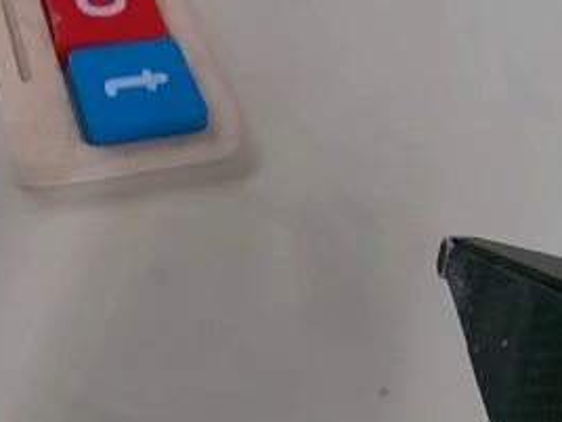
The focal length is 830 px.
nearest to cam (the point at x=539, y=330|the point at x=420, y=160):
the point at x=539, y=330
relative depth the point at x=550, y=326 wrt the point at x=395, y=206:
-14 centimetres
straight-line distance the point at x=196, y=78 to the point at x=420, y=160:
7 centimetres
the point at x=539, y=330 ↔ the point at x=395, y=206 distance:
14 centimetres
